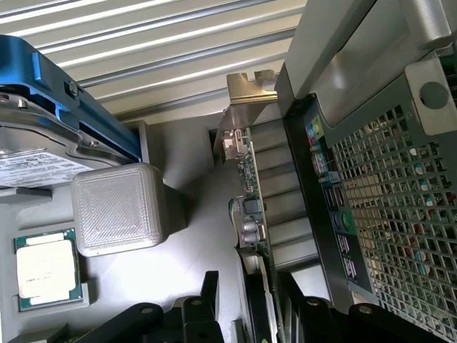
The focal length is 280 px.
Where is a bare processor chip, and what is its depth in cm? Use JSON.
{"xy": [46, 269], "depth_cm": 21.9}
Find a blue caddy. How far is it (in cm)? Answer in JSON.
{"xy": [56, 80], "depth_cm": 11.0}
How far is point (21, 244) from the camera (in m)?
0.22
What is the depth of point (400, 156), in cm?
12.3
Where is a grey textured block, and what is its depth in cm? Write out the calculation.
Position in the image: (118, 207)
Endpoints: (74, 215), (165, 202)
Span in pixels = sqrt((165 - 74)^2 + (215 - 202)^2) = 92 px
Physical span ≈ 3.2 cm
Depth = focal length * physical span / span in pixels = 280 * 3.2 / 92 = 9.7 cm
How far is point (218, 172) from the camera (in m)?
0.24
